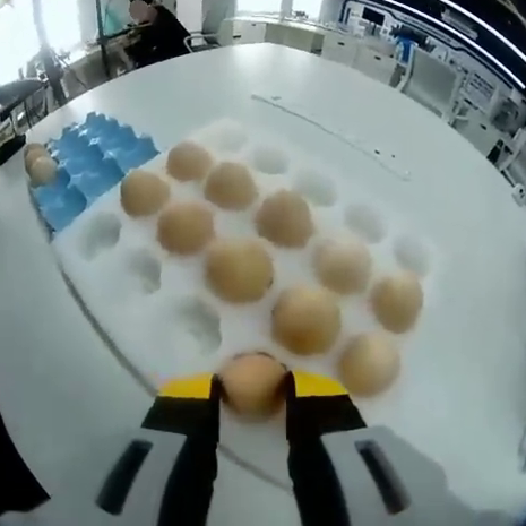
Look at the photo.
With the gripper opened to 0.67 in, will the brown egg near (x=307, y=313) fit between the fingers? (Y/N)
N.
For this image, determine the depth of the blue egg tray.
8.3 in.
What's the depth of the brown egg near (x=307, y=313) in this frame?
5.1 in.
